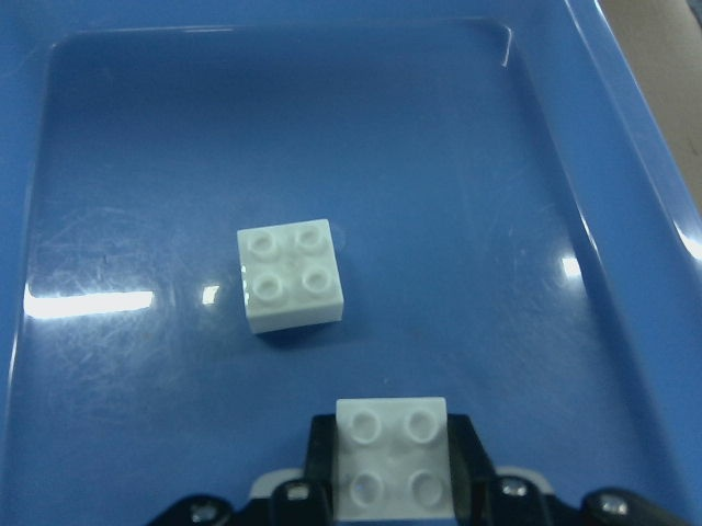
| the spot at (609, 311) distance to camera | 0.195 m |
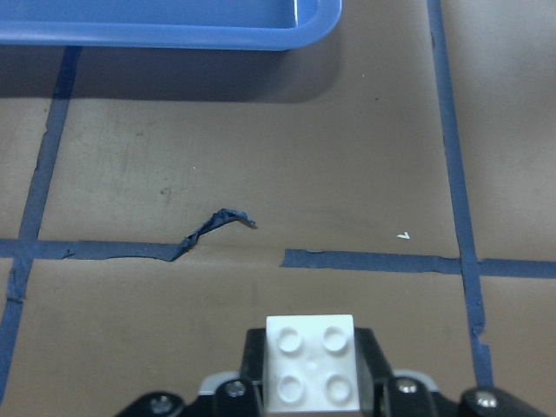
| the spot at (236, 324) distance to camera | 0.206 m |
